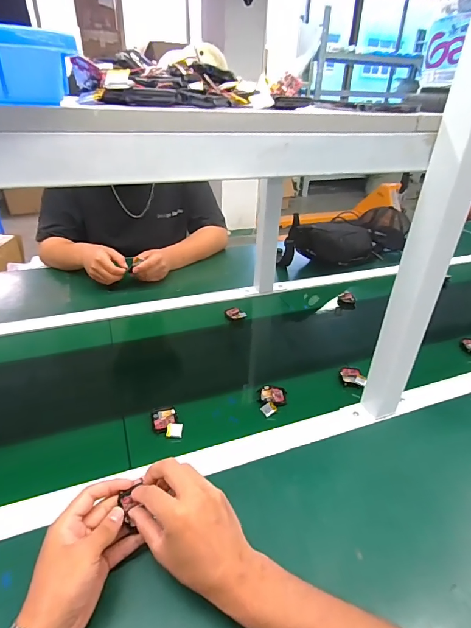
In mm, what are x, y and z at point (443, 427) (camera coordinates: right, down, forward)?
(326, 178, 569)

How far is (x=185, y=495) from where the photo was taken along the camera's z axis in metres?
0.334

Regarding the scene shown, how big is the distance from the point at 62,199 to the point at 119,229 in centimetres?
15.9

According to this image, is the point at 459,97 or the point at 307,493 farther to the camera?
the point at 307,493

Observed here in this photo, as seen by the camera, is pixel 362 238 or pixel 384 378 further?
pixel 362 238

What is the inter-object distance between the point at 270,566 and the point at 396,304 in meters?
0.340

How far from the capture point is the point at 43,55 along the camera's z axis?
24.4 cm

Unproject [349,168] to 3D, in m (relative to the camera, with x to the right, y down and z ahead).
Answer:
(0.115, -0.146, 0.365)

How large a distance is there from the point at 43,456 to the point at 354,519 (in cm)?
100.6

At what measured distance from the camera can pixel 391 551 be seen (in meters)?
0.403

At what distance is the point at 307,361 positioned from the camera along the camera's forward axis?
0.958 m

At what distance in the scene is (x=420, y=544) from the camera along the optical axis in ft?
1.355

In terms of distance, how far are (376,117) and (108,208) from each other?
810mm

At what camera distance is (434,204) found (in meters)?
0.404

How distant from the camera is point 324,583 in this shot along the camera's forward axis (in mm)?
366

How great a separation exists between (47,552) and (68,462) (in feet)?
2.986

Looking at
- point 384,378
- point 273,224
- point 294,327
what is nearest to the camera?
point 384,378

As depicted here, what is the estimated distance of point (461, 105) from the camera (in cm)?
35.9

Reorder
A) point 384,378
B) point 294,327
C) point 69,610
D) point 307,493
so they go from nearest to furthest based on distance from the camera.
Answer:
point 69,610 → point 307,493 → point 384,378 → point 294,327

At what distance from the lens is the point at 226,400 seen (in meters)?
0.596

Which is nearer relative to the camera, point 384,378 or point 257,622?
point 257,622

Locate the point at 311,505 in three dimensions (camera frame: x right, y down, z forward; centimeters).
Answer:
(9.4, 23.6, 44.8)

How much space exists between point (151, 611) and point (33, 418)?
2.949ft
